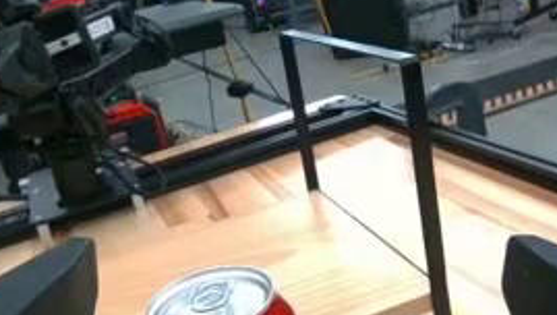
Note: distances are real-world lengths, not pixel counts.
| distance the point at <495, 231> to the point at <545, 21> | 175.0 in. |
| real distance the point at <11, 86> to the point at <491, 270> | 16.1 in. |
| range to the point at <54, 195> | 30.3 in. |
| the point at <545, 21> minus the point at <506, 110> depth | 51.7 in. |
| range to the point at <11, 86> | 22.0 in. |
